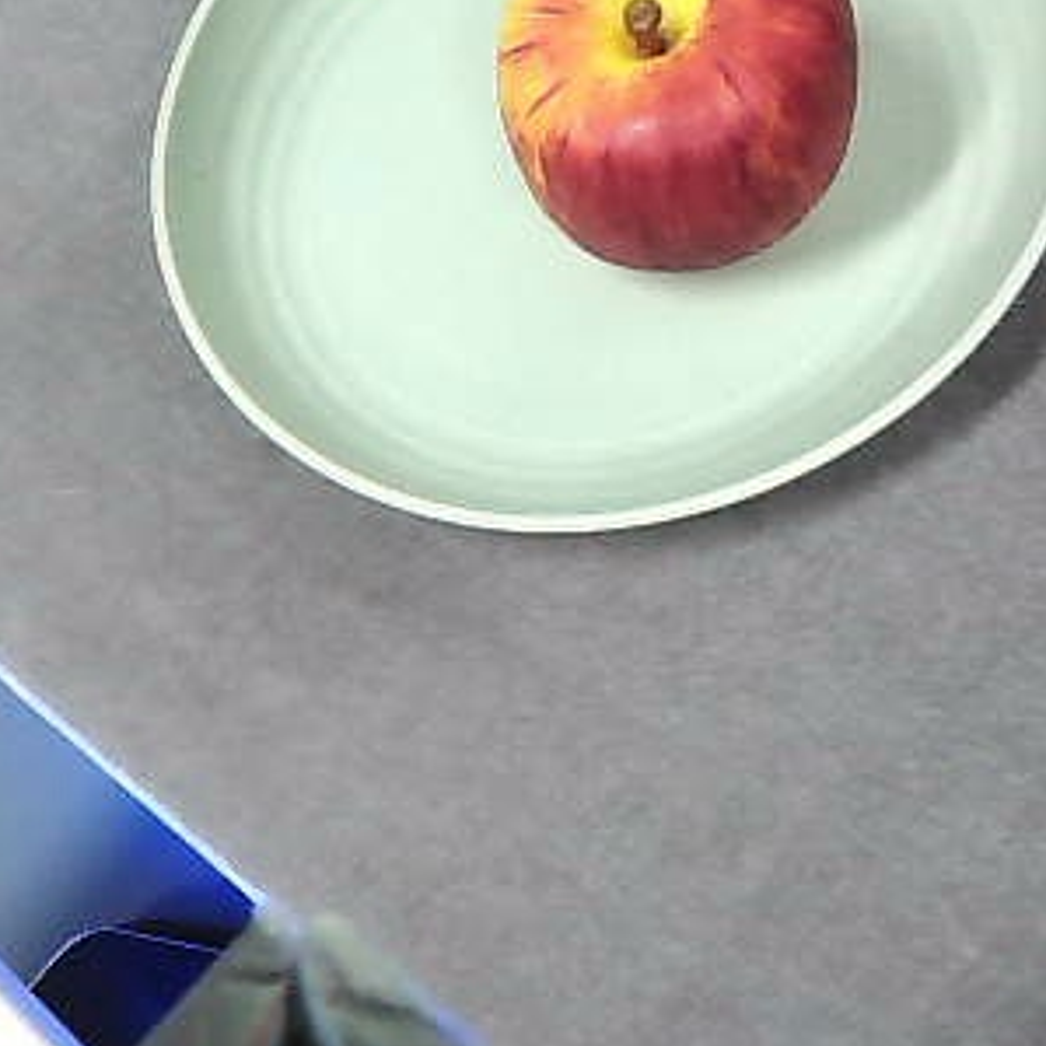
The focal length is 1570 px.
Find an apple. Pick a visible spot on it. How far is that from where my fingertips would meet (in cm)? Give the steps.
Where the fingertips would meet: pixel (295, 960), depth ≈ 13.4 cm
Apple: pixel (676, 64), depth ≈ 29.0 cm
Forward = object depth - fingertip depth = 29.0 - 13.4 = 15.6 cm
Right of the fingertips ≈ 7.0 cm
Down from the fingertips ≈ -13.4 cm
Total distance = √(forward² + right² + down²) = √(15.6² + 7.0² + (-13.4)²) = 21.7 cm
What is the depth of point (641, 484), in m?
0.327
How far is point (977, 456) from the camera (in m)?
0.320
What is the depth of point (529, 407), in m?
0.347
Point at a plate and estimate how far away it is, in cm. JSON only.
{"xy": [376, 285], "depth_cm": 36.8}
